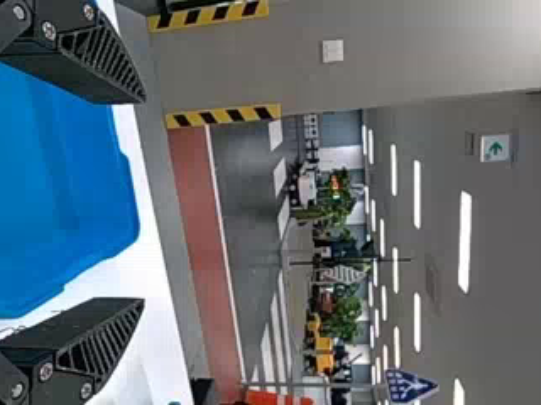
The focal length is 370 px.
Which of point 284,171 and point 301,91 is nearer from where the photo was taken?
point 301,91

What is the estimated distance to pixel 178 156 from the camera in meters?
2.847

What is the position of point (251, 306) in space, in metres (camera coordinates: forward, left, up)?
(4.636, 0.244, -1.317)

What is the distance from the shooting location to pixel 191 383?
7.060 feet

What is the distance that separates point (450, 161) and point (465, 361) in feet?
8.624

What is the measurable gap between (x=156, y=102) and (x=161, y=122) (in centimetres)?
13.5

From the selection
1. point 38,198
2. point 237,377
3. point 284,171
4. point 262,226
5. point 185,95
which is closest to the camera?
point 38,198

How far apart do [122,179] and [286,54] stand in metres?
2.027

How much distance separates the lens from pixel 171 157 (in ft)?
8.847

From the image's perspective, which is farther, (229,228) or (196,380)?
(229,228)

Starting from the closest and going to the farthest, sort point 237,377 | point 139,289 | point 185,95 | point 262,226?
point 139,289 → point 185,95 → point 237,377 → point 262,226

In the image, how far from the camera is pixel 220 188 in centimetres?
382.1

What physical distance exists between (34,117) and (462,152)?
4712 mm

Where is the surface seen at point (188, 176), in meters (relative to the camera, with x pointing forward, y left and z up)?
(3.020, 0.673, 0.216)

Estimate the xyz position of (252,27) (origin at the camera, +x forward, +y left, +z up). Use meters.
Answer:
(2.282, 0.111, 1.099)

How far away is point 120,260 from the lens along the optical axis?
60.6 centimetres

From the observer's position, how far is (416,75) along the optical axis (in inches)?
86.77

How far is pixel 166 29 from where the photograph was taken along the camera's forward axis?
2.361 meters

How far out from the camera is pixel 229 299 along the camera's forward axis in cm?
378.1

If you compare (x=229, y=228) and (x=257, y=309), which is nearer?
(x=229, y=228)

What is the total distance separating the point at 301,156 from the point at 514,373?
28.278ft

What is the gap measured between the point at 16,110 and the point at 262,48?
2.091 meters

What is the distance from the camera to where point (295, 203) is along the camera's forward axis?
9.667 m
